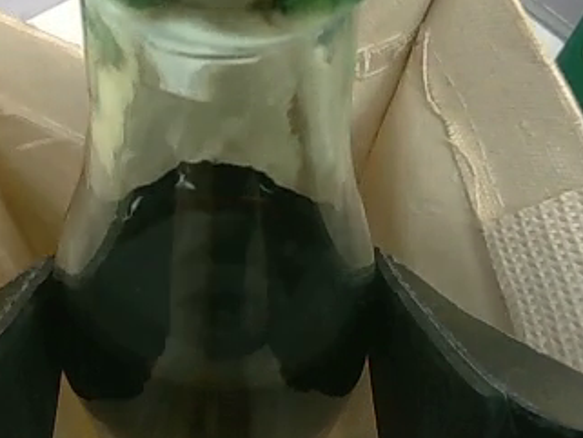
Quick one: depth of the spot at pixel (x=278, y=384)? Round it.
Depth: 12 centimeters.
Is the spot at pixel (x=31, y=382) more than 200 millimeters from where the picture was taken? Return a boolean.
False
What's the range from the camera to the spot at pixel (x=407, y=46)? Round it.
Roughly 17 centimeters from the viewpoint.
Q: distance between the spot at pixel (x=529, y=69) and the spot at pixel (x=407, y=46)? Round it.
Close to 3 centimeters.
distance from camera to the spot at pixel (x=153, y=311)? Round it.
Roughly 11 centimeters.
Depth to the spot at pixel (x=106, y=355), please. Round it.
It's 12 centimeters away.
